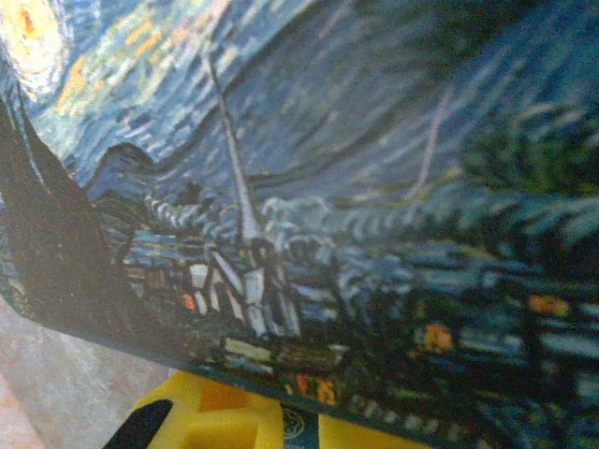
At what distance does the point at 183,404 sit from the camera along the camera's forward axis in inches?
2.44

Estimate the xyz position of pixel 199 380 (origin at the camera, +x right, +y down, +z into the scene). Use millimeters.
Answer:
(-20, 31, 70)

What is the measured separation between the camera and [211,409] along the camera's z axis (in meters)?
0.062

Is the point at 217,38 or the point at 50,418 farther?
the point at 50,418

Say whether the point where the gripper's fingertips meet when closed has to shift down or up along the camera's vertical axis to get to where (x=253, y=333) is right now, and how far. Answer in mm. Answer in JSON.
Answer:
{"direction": "up", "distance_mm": 19}

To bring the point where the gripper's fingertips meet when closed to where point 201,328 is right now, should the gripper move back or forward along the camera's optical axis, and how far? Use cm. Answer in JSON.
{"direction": "back", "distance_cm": 3.4}

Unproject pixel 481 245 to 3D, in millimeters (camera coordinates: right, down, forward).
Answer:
(18, 2, 36)

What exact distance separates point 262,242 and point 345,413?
0.026 m

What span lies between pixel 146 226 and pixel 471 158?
0.160 ft

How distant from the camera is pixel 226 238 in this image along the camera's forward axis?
5.2cm

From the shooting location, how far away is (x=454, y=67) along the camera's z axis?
0.109 ft

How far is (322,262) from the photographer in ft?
0.148

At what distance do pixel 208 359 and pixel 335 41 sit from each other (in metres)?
0.051

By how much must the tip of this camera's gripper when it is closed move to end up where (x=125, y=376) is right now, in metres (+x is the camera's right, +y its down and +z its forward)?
(-0.130, 0.078, 0.171)

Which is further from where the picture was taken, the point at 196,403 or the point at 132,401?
the point at 132,401

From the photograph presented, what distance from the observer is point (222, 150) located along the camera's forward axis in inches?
1.88

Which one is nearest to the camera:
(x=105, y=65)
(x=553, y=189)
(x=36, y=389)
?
(x=553, y=189)

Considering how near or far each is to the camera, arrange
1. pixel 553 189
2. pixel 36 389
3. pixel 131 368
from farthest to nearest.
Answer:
1. pixel 36 389
2. pixel 131 368
3. pixel 553 189

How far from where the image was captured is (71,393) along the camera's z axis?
13.43 inches

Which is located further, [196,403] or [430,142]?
[196,403]

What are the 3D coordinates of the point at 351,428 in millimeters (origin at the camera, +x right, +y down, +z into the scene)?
(7, 32, 56)

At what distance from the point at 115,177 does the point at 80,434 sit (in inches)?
16.59

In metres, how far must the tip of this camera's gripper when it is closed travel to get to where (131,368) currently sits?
0.214

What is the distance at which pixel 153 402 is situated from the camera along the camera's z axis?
0.062 metres

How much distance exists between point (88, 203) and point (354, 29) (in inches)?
2.19

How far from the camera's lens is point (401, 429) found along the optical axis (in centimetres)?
4.7

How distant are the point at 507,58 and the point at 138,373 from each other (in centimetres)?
28.5
